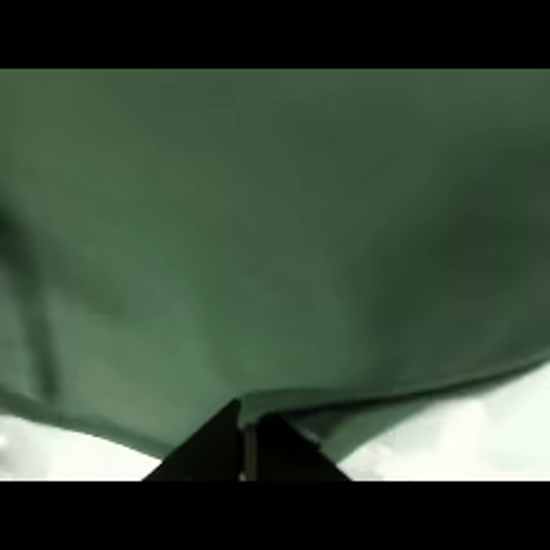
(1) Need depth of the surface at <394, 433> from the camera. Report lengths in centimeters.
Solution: ~21.5 centimeters
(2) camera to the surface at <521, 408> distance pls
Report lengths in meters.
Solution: ~0.180 meters
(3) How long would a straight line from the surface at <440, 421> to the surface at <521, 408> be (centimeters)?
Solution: ~2.9 centimeters
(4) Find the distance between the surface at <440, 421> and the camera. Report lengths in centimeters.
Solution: ~20.0 centimeters
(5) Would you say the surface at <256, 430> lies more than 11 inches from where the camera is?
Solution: No
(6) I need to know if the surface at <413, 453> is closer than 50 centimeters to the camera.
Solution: Yes
